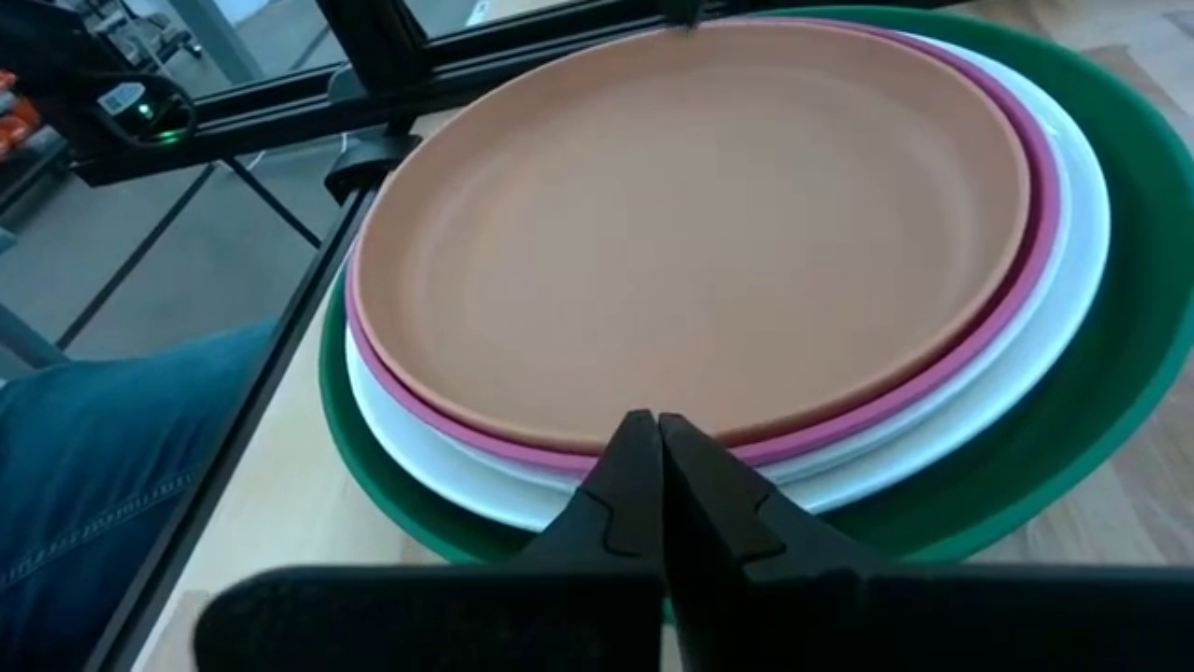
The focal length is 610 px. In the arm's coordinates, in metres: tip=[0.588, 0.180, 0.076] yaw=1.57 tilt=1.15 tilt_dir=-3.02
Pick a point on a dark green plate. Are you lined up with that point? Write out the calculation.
Dark green plate: pixel (1138, 299)
Spot straight below the gripper: (691, 511)
Error right in the image ≈ 0.106 m
Error up in the image ≈ 0.038 m
Image right, in the arm's axes = (cos(yaw), sin(yaw)) = (cos(1.57), sin(1.57)) = (0.001, 1.000)
Image up, in the arm's axes = (-sin(yaw), cos(yaw)) = (-1.000, 0.001)
Move = error right × image right + error up × image up = 0.106 × (0.001, 1.000) + 0.038 × (-1.000, 0.001) = (-0.038, 0.106) m
New position = tip + move = (0.588, 0.180) + (-0.038, 0.106) = (0.550, 0.286) m
Length of the move = √((-0.038)² + 0.106²) = 0.113 m
Lined up (within 0.02 m)? 0.113 ≥ 0.02, so no
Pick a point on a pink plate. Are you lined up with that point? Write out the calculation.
Pink plate: pixel (487, 439)
Spot straight below the gripper: (691, 511)
Error right in the image ≈ -0.041 m
Error up in the image ≈ 0.015 m
Image right, in the arm's axes = (cos(yaw), sin(yaw)) = (cos(1.57), sin(1.57)) = (0.001, 1.000)
Image up, in the arm's axes = (-sin(yaw), cos(yaw)) = (-1.000, 0.001)
Move = error right × image right + error up × image up = -0.041 × (0.001, 1.000) + 0.015 × (-1.000, 0.001) = (-0.015, -0.041) m
New position = tip + move = (0.588, 0.180) + (-0.015, -0.041) = (0.573, 0.139) m
Length of the move = √((-0.015)² + (-0.041)²) = 0.044 m
Lined up (within 0.02 m)? 0.044 ≥ 0.02, so no
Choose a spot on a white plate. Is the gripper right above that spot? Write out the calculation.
White plate: pixel (467, 490)
Spot straight below the gripper: (691, 511)
Error right in the image ≈ -0.049 m
Error up in the image ≈ 0.009 m
Image right, in the arm's axes = (cos(yaw), sin(yaw)) = (cos(1.57), sin(1.57)) = (0.001, 1.000)
Image up, in the arm's axes = (-sin(yaw), cos(yaw)) = (-1.000, 0.001)
Move = error right × image right + error up × image up = -0.049 × (0.001, 1.000) + 0.009 × (-1.000, 0.001) = (-0.009, -0.049) m
New position = tip + move = (0.588, 0.180) + (-0.009, -0.049) = (0.579, 0.131) m
Length of the move = √((-0.009)² + (-0.049)²) = 0.050 m
Lined up (within 0.02 m)? 0.050 ≥ 0.02, so no
